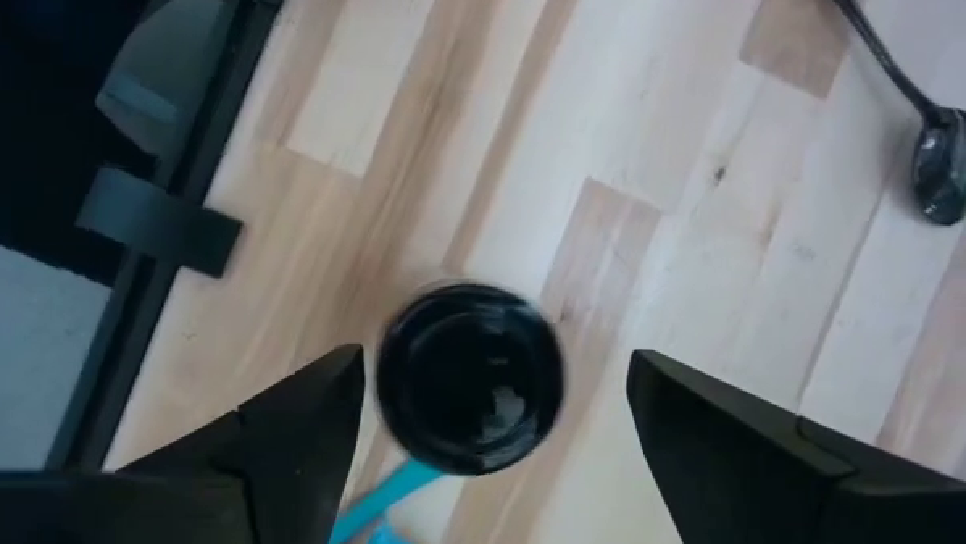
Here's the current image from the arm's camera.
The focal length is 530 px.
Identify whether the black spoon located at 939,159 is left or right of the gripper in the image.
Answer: right
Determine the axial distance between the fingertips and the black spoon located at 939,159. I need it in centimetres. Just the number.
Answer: 13.9
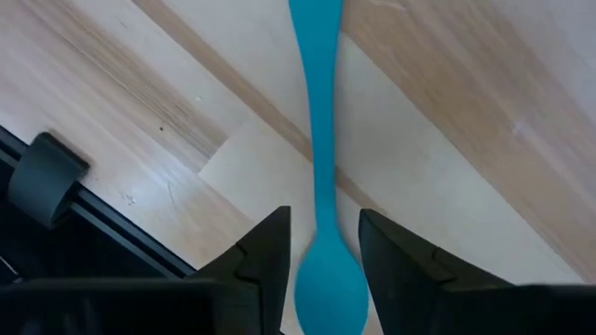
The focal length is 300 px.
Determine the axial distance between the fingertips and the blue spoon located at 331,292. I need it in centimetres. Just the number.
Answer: 2.2
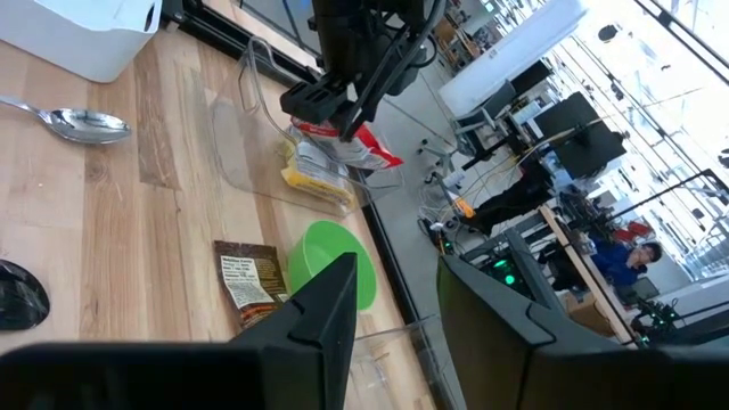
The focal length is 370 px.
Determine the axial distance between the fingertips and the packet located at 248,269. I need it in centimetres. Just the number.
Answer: 24.3
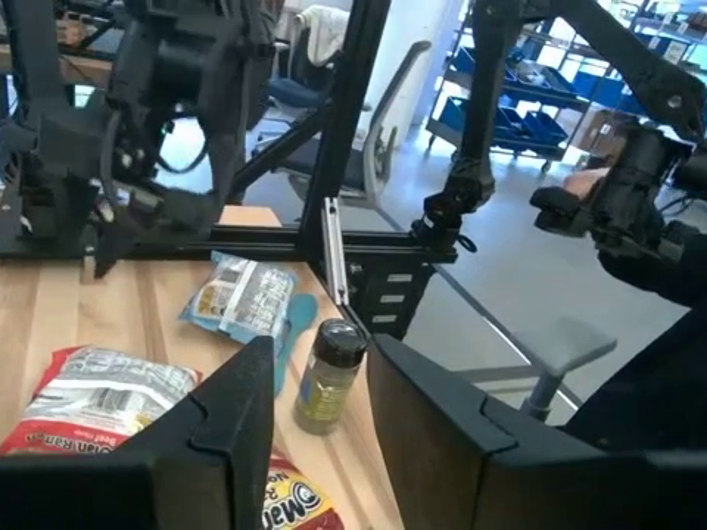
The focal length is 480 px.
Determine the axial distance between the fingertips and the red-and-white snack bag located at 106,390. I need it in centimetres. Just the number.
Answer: 22.8
